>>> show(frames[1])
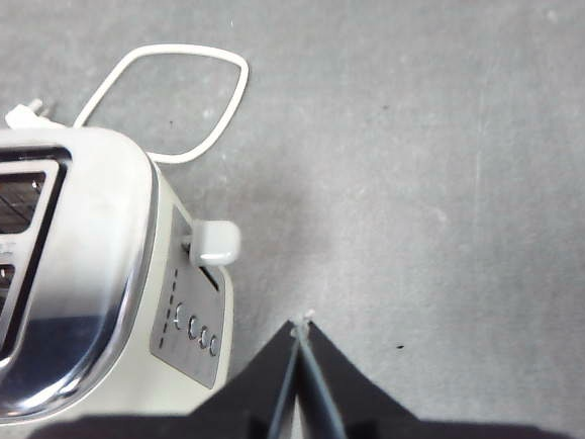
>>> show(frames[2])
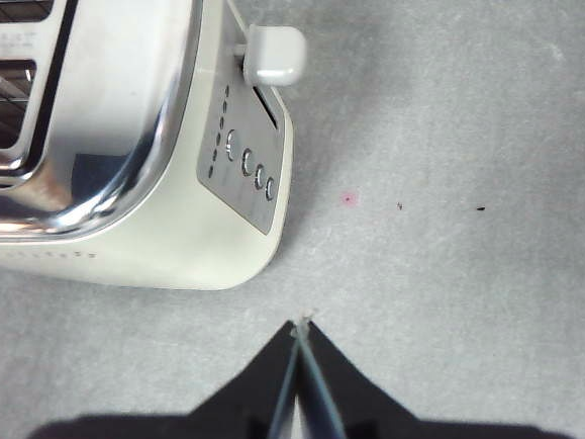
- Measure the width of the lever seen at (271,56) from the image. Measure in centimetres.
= 2.9
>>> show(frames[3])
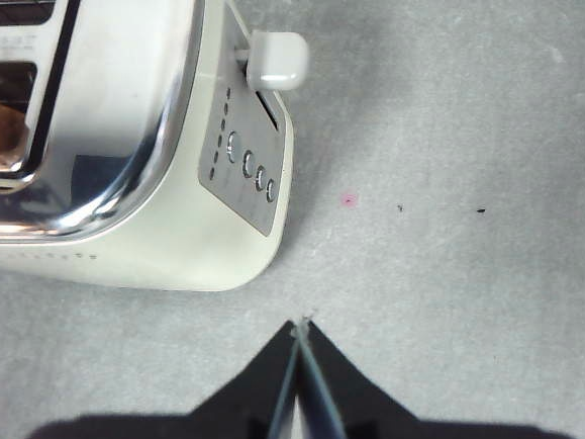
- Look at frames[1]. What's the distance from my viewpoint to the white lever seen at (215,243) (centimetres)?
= 26.2
